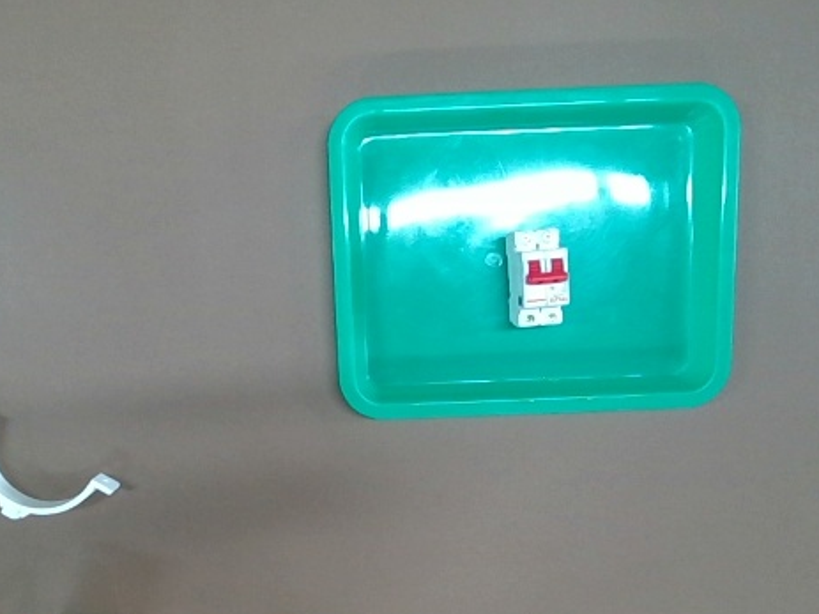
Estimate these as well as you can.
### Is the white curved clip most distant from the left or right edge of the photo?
Right

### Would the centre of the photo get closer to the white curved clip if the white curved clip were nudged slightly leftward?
No

